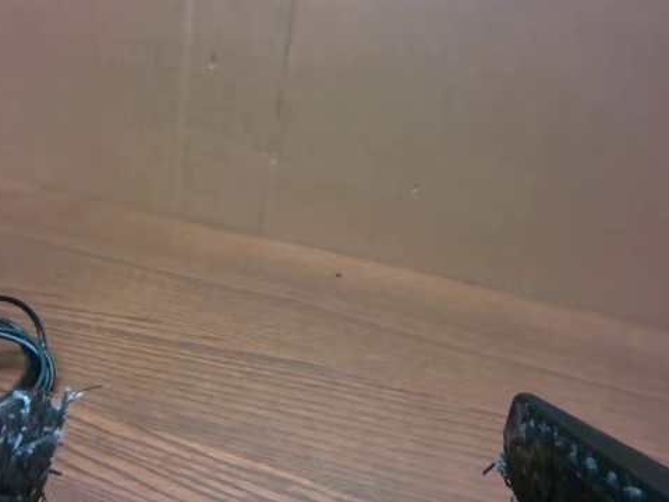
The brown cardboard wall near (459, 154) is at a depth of 58.0 centimetres.
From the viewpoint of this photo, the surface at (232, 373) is 37.7 centimetres away.
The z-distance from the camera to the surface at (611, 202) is 57.7 centimetres.
